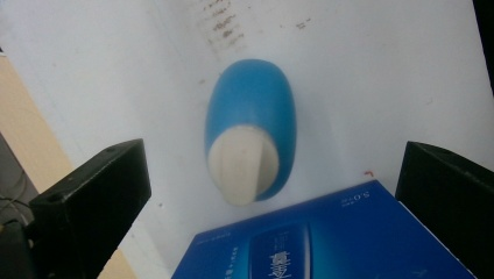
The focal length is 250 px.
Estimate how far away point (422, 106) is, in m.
0.278
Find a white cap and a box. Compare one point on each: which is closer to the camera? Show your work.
White cap: pixel (242, 156), depth ≈ 10.9 cm
Box: pixel (348, 235), depth ≈ 22.9 cm
Compare the depths: 10.9 < 22.9
Answer: white cap
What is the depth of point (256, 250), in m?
0.257
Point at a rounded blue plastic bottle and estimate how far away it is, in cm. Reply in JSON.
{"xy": [251, 122], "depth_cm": 12.6}
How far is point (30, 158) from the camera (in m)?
0.342
